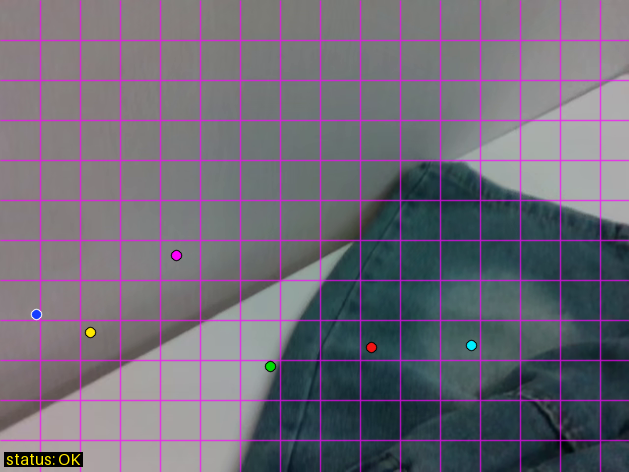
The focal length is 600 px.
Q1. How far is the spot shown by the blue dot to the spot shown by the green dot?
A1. About 12.1 cm.

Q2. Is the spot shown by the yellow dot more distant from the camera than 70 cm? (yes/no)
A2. No.

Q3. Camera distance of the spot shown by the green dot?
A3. About 32.7 cm.

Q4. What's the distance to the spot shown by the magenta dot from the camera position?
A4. About 31.6 cm.

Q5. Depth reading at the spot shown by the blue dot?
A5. About 27.5 cm.

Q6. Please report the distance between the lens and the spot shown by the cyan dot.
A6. About 35.1 cm.

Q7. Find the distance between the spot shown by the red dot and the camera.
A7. About 33.8 cm.

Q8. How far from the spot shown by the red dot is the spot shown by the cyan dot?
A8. About 6.1 cm.

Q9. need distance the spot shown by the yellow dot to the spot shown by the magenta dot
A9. About 5.8 cm.

